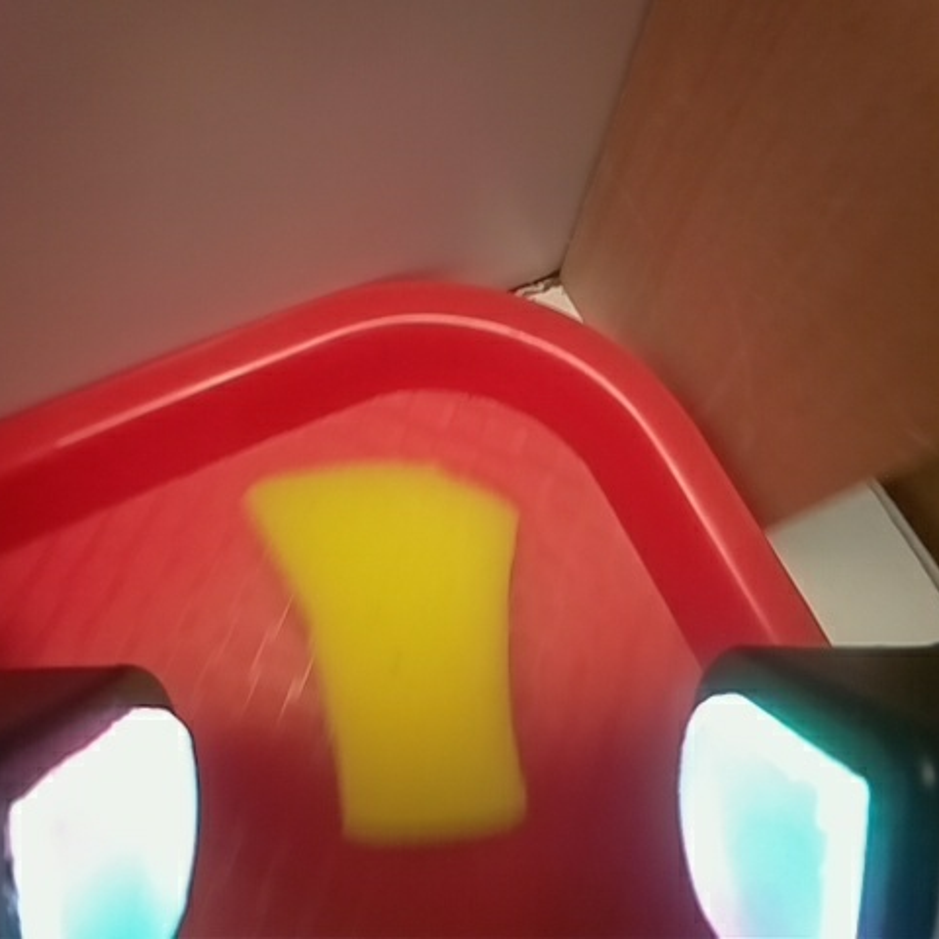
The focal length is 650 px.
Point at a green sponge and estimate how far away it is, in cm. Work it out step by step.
Pixel: (396, 656)
Edge pixels: (379, 465), (393, 842)
Span in the image = sqrt((393 - 379)^2 + (842 - 465)^2) = 377 px
Actual span: about 7.1 cm
Depth = focal length * actual span / span in the image = 650 * 7.1 / 377 = 12.2 cm
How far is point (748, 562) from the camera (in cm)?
11.5
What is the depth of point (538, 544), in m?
0.131
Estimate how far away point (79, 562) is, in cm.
12.7
